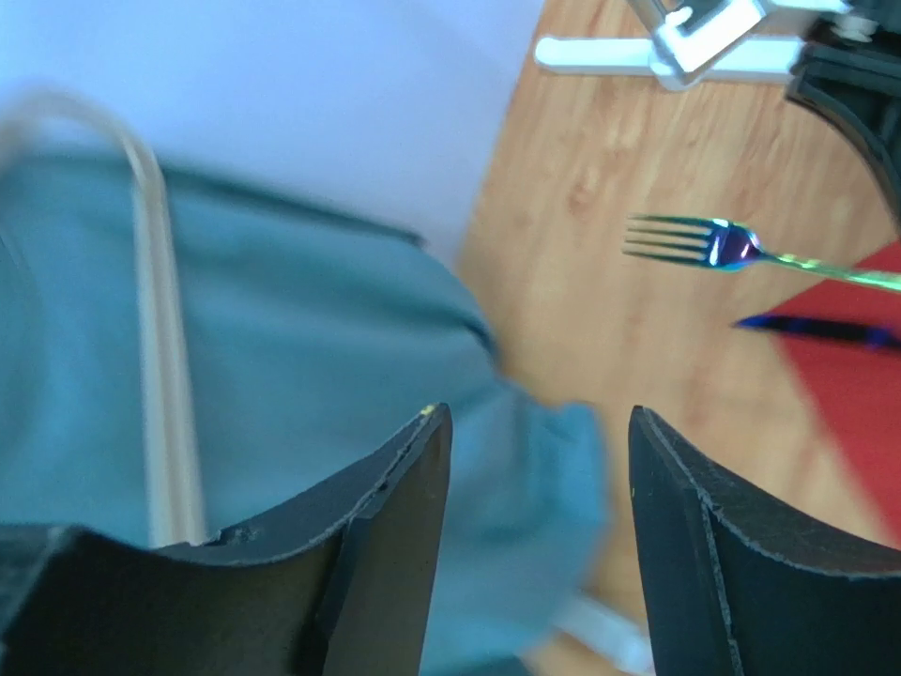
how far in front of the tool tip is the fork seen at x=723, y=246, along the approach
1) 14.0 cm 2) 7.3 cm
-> 1)
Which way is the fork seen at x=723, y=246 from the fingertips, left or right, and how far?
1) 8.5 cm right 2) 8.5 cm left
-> 1)
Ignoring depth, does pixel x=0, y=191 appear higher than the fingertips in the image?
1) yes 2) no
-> 1)
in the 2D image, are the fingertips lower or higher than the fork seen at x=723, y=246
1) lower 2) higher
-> 1)
